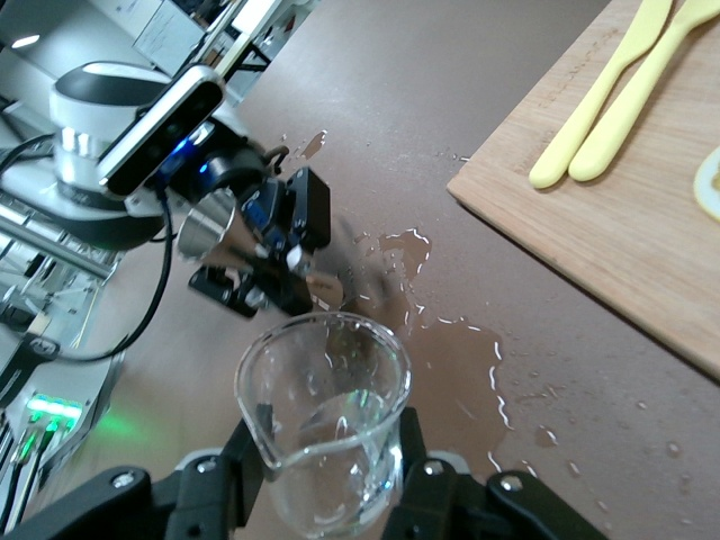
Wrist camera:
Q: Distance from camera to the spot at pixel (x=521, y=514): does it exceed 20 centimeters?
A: nope
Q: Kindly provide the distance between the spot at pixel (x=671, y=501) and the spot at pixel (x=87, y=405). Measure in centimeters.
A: approx. 84.3 centimeters
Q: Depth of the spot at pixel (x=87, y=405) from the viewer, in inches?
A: approx. 29.4 inches
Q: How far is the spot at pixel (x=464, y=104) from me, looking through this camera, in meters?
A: approx. 0.420 meters
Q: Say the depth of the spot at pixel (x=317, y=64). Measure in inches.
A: approx. 34.8 inches
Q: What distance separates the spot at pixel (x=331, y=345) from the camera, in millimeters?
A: approx. 183 millimeters
